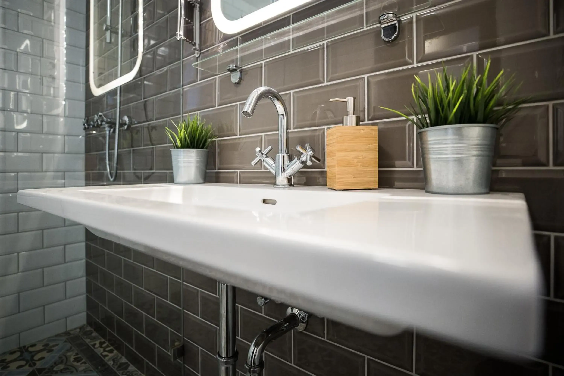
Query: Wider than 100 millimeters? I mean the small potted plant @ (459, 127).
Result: yep
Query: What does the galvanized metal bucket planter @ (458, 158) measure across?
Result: about 118 millimeters
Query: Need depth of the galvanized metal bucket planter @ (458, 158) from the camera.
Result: about 543 millimeters
